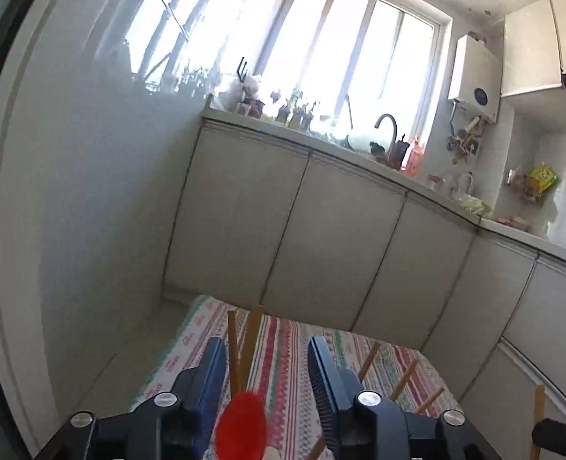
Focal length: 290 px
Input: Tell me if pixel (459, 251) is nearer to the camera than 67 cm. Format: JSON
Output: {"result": false}
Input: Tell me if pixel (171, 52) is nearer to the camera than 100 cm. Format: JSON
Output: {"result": true}
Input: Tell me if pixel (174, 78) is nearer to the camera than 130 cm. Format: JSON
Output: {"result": true}
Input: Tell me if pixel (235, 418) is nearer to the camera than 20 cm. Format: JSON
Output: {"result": true}
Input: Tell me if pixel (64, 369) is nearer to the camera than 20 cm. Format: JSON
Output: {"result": false}
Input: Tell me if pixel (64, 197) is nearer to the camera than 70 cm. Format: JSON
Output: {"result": true}
